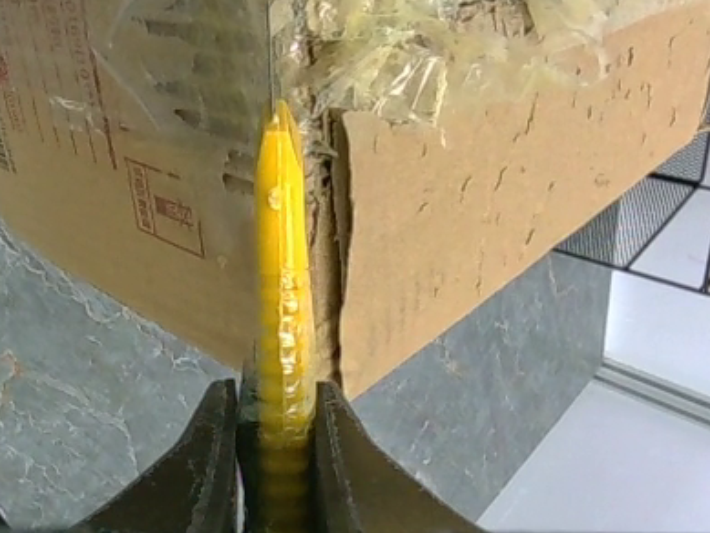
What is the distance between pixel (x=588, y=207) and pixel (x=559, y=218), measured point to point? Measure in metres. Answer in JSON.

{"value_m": 0.024}

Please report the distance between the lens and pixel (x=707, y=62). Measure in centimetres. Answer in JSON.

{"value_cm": 32.2}

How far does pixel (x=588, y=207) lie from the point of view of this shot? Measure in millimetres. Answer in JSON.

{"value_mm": 274}

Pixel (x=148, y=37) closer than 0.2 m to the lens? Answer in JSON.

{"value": true}

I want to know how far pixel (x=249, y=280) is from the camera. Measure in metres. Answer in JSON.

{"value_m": 0.174}

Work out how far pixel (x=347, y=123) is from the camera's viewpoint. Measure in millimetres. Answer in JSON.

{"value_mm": 149}

